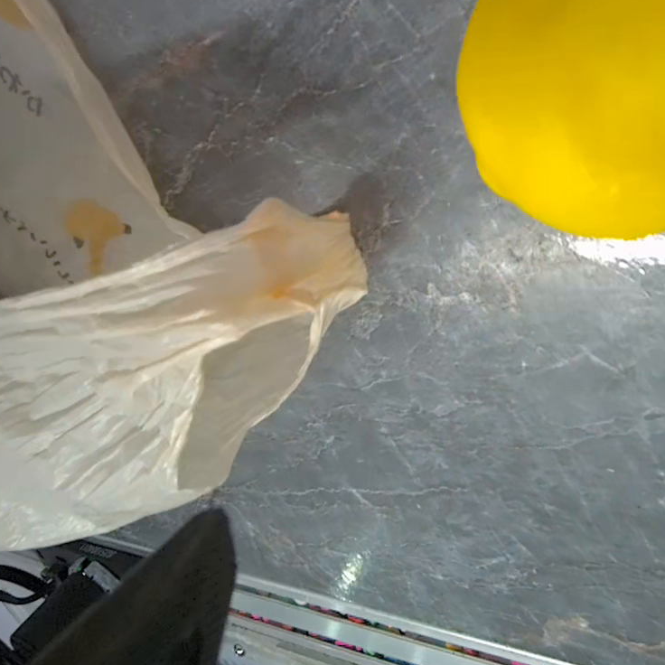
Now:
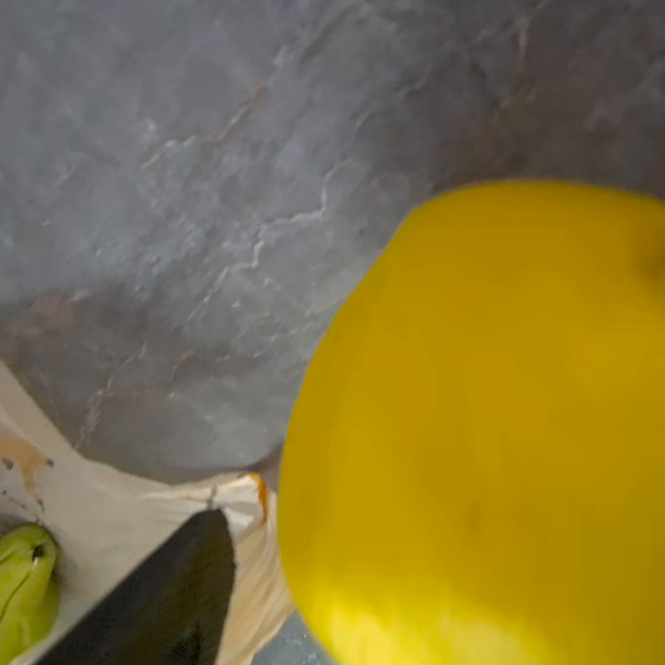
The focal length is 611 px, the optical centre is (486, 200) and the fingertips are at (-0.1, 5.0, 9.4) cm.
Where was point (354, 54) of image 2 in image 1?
out of view
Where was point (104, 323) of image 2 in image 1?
[226, 66]
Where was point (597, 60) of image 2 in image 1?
out of view
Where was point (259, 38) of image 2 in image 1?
out of view
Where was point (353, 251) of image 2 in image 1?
out of view
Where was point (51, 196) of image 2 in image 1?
out of view
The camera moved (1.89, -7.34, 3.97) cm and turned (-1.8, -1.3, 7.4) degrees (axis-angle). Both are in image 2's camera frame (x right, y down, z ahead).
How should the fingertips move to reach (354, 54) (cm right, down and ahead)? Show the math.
Match in image 1: out of view, so can't triangulate
Depth by eye ≈ 10.3 cm
Right of the camera ≈ -2.2 cm
Down from the camera ≈ -2.3 cm
From the fingertips = (right, down, depth) − fingertips = (-2.2, -2.3, 10.3) − (-0.1, 5.0, 9.4) = (-2.1, -7.3, 0.9) cm
Is that point where the fingertips would close? no
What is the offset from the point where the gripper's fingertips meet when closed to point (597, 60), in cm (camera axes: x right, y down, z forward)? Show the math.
Match in image 1: out of view, so can't triangulate
Depth by eye ≈ 8.9 cm
Right of the camera = (x − centre x) × depth ÷ focal length = (597 − 486) × 8.9 ÷ 611 = 1.6 cm
Down from the camera = (y − centre y) × depth ÷ focal length = (60 − 200) × 8.9 ÷ 611 = -2.0 cm
From the fingertips = (right, down, depth) − fingertips = (1.6, -2.0, 8.9) − (-0.1, 5.0, 9.4) = (1.7, -7.0, -0.5) cm
Is that point where the fingertips would close? no
